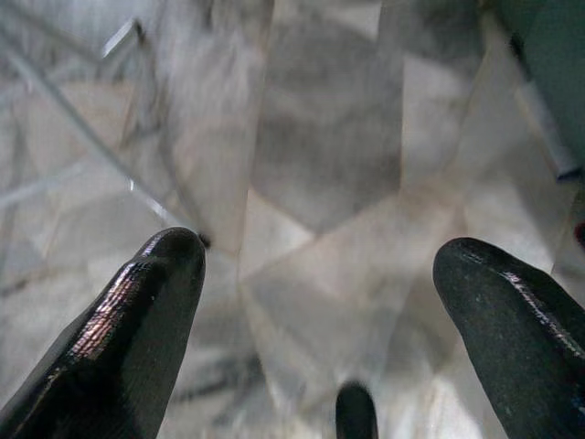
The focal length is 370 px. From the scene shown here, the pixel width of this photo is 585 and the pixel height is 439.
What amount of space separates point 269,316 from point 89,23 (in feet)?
2.730

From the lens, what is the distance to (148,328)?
6.5cm

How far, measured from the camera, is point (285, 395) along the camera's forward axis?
2.109 feet

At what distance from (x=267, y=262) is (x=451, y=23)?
0.686 metres

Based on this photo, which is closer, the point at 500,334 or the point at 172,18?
the point at 500,334

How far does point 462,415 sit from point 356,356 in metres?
0.195

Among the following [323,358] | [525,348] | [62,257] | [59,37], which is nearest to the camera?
[525,348]

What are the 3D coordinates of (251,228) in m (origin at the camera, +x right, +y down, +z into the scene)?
(-0.085, 0.022, 0.737)

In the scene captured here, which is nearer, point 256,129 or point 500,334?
point 500,334

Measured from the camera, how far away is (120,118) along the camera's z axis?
83.5 cm

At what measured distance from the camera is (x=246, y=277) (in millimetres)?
709

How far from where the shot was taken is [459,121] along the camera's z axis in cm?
78.7

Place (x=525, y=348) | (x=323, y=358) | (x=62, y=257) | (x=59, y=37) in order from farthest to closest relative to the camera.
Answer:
(x=59, y=37), (x=62, y=257), (x=323, y=358), (x=525, y=348)

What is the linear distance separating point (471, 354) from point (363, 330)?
1.993 feet

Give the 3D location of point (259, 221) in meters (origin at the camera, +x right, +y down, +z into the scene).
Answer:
(-0.071, 0.009, 0.740)

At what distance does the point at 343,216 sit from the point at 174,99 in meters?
0.464

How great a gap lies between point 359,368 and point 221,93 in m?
0.634

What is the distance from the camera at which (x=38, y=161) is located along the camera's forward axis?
828 mm

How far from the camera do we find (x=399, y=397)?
0.629m

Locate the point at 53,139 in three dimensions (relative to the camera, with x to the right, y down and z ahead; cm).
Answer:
(-54.5, -17.5, 83.6)

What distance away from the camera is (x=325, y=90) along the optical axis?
2.688ft

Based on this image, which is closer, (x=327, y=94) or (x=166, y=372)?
(x=166, y=372)

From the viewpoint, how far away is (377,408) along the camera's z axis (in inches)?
24.80
